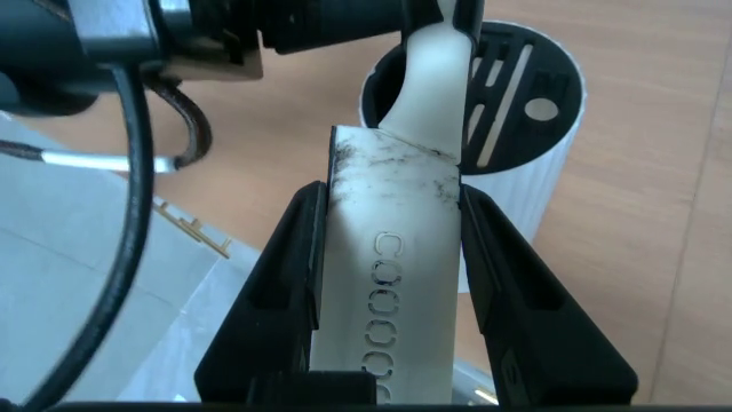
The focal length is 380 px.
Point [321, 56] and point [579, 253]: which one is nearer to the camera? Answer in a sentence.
Point [579, 253] is nearer.
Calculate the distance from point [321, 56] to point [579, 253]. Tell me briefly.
Roughly 20.7 inches in a straight line.
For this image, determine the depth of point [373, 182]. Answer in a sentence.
I'd estimate 5.1 inches.
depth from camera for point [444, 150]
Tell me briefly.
About 5.3 inches.
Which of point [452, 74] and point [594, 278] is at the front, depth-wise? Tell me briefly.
Going with point [452, 74].
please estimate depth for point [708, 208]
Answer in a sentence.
Its depth is about 14.6 inches.
